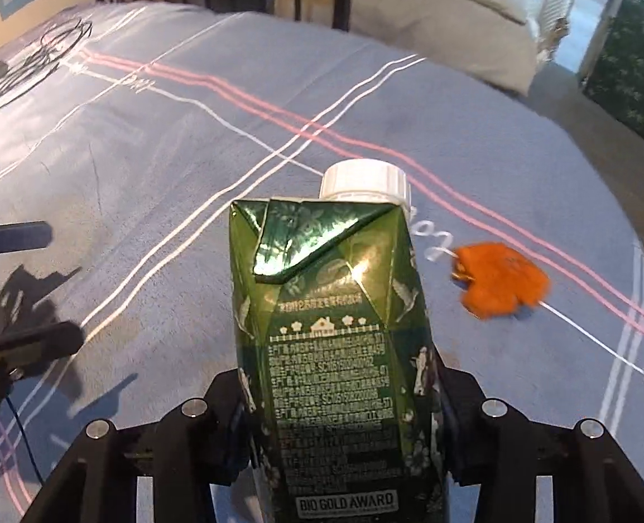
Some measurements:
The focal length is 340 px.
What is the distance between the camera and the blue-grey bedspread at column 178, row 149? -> approx. 11.5in
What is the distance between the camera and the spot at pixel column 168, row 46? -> approx. 16.9in
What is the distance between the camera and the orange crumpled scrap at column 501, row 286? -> approx. 8.2in
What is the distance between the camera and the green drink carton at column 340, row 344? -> approx. 3.0in
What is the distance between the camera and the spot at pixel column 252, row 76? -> approx. 14.1in
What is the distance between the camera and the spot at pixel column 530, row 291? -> approx. 8.2in
